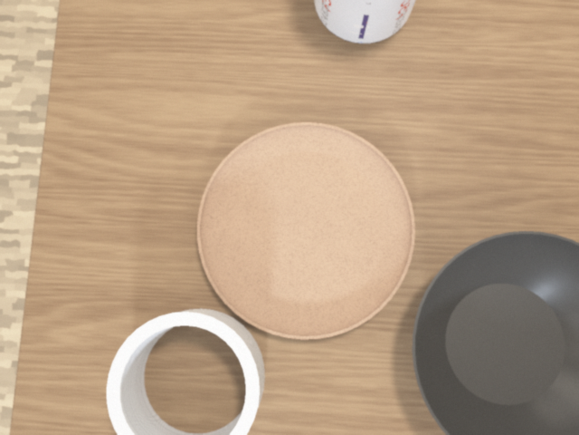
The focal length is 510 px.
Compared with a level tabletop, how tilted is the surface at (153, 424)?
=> 90°
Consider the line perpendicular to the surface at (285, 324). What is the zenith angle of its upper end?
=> 31°
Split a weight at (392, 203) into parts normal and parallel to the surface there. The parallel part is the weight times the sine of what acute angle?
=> 24°
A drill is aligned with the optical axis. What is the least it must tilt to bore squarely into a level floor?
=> 8°
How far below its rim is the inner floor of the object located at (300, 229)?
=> 11mm
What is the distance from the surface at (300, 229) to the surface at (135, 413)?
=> 161mm
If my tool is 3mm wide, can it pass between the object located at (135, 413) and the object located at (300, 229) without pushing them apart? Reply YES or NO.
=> YES
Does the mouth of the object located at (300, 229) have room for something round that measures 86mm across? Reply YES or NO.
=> YES
